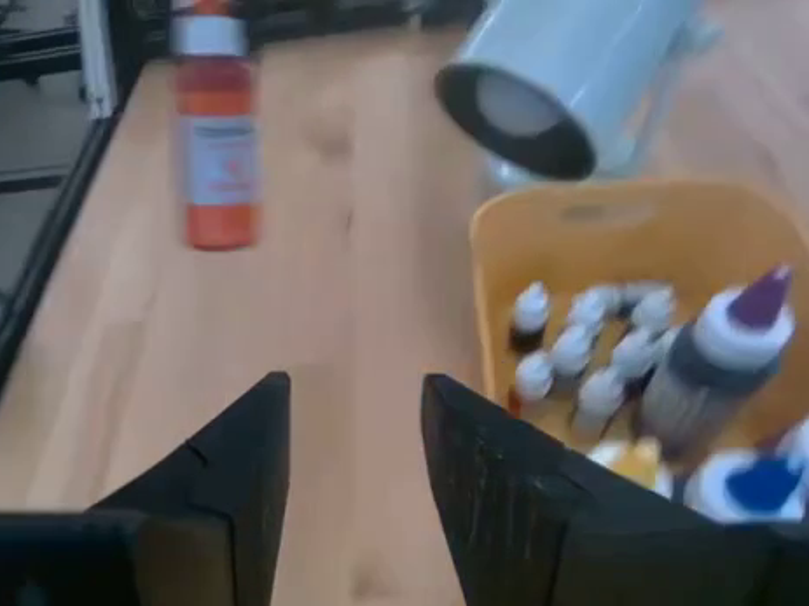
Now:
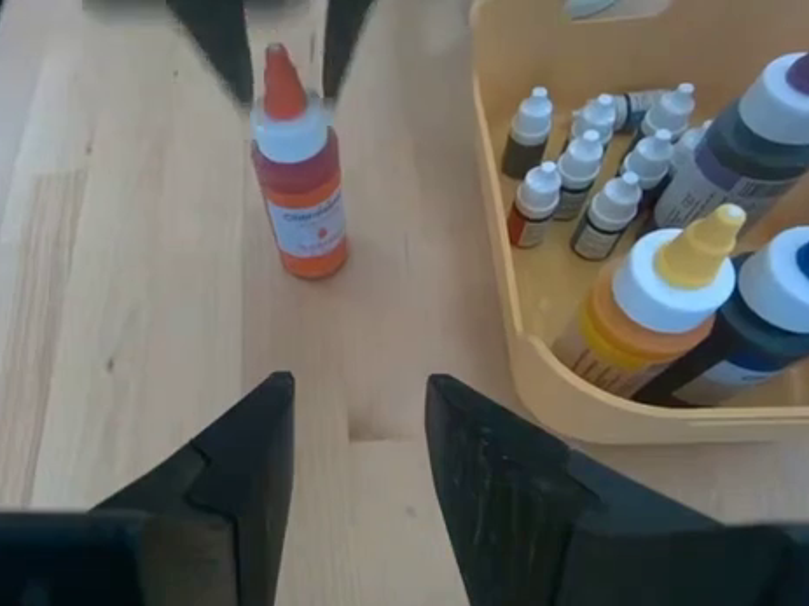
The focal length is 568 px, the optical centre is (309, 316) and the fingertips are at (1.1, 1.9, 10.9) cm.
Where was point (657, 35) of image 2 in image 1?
[646, 237]
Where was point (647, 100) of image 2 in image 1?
[637, 294]
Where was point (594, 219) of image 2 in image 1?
[582, 406]
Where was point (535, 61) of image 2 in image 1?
[538, 250]
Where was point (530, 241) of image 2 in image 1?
[530, 417]
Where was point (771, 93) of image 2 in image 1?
[714, 326]
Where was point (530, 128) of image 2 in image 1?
[526, 319]
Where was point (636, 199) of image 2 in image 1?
[616, 394]
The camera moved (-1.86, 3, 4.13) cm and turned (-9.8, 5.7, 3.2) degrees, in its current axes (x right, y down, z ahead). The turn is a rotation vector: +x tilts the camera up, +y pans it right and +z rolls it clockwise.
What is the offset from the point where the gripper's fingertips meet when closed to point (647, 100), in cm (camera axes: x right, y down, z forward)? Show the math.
Match in image 1: (637, 294)
Lens distortion: small
With the camera's turn undone = (637, 294) rotated by (9.8, -5.7, -3.2) degrees = (568, 182)
Shift in y = 182 - 100 = 82 px
Pixels from centre = 182 - 316 = -134 px
Depth = (focal length · move down - pixels from centre · move ahead) / shift = (568 · 3 - (-134) · 4.13) / 82 = (1704 - (-553.42)) / 82 = 2257.42 / 82 = 27.5 cm
Right of the camera ≈ 16.6 cm
Down from the camera ≈ -10.5 cm
Offset = (right, down, depth) - fingertips = (16.6, -10.5, 27.5) - (1.1, 1.9, 10.9) = (15.5, -12.4, 16.6) cm
Between the fingers? no
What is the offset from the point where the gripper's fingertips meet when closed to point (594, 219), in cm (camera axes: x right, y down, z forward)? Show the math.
Match in image 1: (582, 406)
Lens distortion: small
With the camera's turn undone = (582, 406) rotated by (9.8, -5.7, -3.2) degrees = (515, 293)
Shift in x = 515 - 594 = -79 px
Pixels from centre = 515 - 309 = 206 px
Depth = (focal length · move right - pixels from centre · move ahead) / shift = (568 · (-1.86) - 206 · 4.13) / (-79) = (-1056.48 - 850.78) / (-79) = -1907.26 / (-79) = 24.1 cm
Right of the camera ≈ 12.2 cm
Down from the camera ≈ -4.2 cm
Offset = (right, down, depth) - fingertips = (12.2, -4.2, 24.1) - (1.1, 1.9, 10.9) = (11.1, -6.1, 13.2) cm
Between the fingers? no
